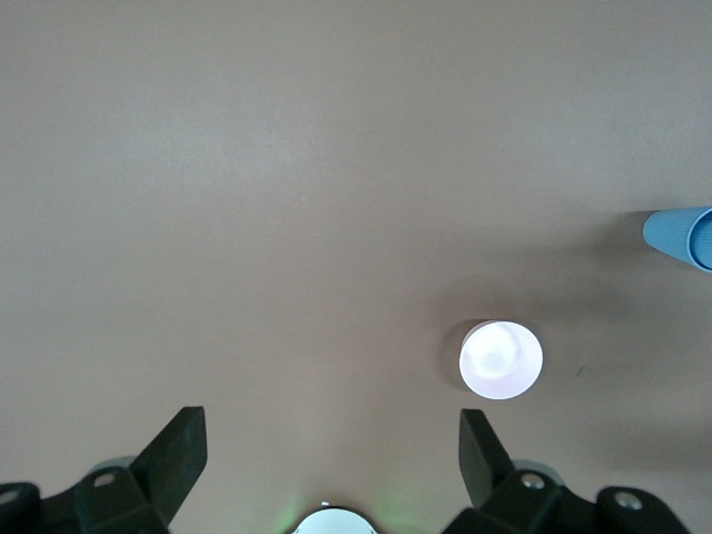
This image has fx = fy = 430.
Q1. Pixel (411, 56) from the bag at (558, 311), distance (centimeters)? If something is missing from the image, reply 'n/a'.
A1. n/a

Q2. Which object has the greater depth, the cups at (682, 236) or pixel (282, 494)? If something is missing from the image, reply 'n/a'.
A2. Pixel (282, 494)

